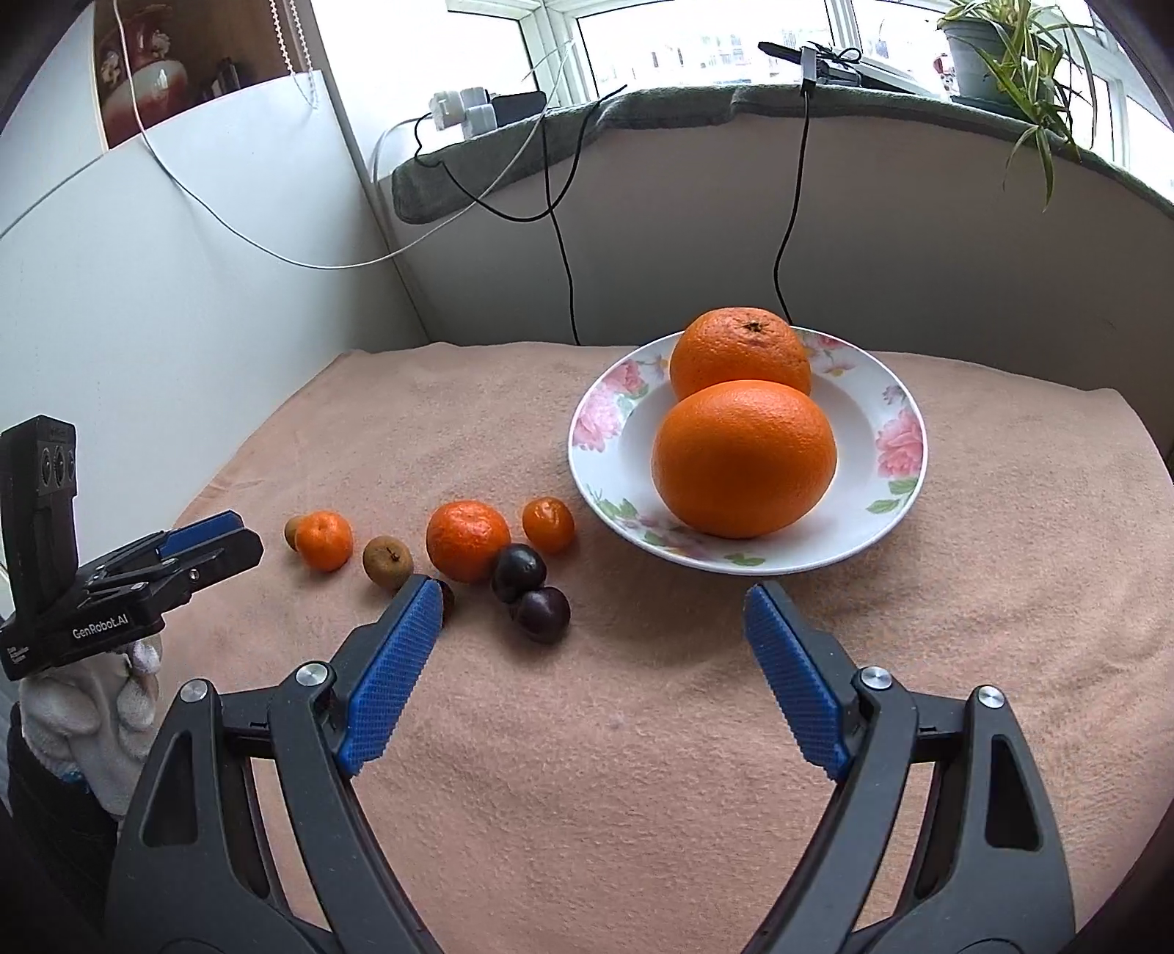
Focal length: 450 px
For the flowered white plate seen at (899,441), the stationary target, which direction must the pink cloth seen at (624,771) be moved horizontally in the image?
right

With respect to the camera, is the pink cloth seen at (624,771) moved farther or closer when it's brought to the small tangerine?
farther

To bring the small tangerine to the flowered white plate seen at (899,441), should the robot move it toward the left or the right side of the image?
right

Considering the gripper fingers open to 5 centimetres, is the small tangerine too wide to fit between them?
No

As seen in the frame, should the pink cloth seen at (624,771) be carried up or down to reach the small tangerine?
up

can you tell me if the flowered white plate seen at (899,441) is down or up from the pink cloth seen at (624,771) in the picture?
up

